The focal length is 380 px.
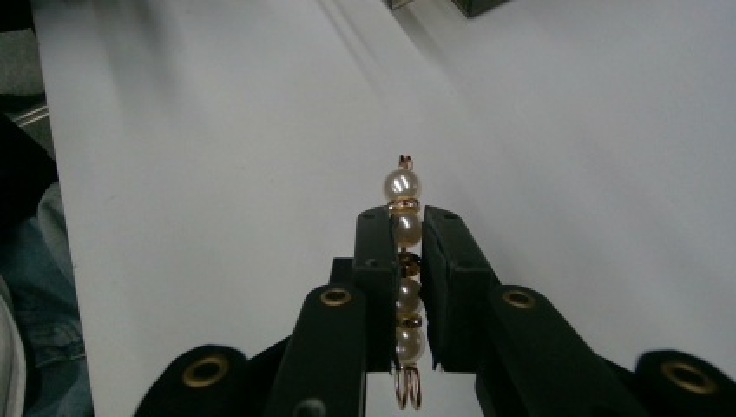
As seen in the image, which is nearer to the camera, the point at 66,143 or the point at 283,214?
the point at 283,214

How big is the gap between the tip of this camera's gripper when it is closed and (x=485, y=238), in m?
0.11

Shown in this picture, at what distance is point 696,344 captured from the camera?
172 mm

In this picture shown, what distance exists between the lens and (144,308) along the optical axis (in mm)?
215

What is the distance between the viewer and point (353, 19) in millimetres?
275

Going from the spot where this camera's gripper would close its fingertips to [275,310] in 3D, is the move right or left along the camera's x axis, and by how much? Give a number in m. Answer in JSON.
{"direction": "left", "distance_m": 0.059}

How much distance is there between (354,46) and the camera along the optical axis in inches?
10.49

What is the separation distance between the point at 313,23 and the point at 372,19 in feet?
0.14

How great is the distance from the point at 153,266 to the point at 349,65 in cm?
18.0

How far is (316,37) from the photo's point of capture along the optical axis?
27.4 cm

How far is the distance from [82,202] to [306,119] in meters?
0.16

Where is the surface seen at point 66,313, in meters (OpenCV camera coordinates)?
(-0.271, 0.095, 0.337)

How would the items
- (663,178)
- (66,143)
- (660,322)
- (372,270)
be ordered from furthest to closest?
(66,143)
(663,178)
(660,322)
(372,270)

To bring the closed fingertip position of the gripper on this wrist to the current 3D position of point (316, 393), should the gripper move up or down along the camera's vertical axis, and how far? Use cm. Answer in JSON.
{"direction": "down", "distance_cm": 1.7}

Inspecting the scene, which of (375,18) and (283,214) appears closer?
(283,214)

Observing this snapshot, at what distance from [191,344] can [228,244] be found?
0.190ft

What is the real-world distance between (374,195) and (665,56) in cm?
20.0

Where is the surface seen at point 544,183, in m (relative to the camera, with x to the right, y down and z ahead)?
(0.099, -0.014, 0.211)

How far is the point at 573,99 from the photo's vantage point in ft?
0.75

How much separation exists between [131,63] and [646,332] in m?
0.37

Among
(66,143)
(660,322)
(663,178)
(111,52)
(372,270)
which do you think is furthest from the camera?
(111,52)

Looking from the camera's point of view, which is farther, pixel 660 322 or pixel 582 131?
pixel 582 131

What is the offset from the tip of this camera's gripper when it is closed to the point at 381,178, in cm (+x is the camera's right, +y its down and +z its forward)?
(-0.1, -2.4, 11.3)

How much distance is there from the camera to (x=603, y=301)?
0.606 feet

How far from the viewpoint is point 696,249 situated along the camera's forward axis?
0.19m

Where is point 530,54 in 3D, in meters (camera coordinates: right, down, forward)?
(0.106, -0.100, 0.244)

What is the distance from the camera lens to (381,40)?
265 mm
